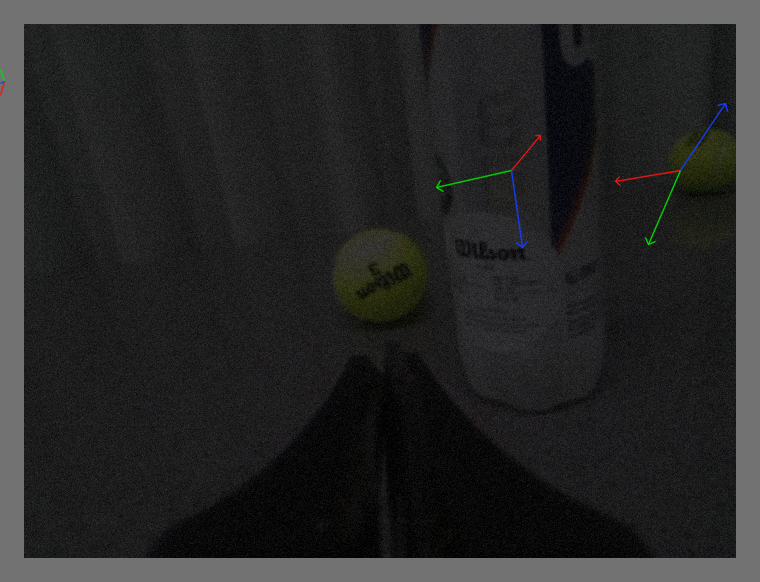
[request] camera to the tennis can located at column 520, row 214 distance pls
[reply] 9.3 inches.
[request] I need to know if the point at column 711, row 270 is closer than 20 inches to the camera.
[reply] Yes.
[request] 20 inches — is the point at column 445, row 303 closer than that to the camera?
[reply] Yes.
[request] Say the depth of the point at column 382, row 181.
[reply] 26.5 inches.
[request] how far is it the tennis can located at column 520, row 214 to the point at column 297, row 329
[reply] 8.8 inches.
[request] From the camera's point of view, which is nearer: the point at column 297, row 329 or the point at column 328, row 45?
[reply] The point at column 297, row 329.
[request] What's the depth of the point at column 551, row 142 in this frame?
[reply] 8.9 inches.
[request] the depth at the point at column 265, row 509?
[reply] 2.4 inches.
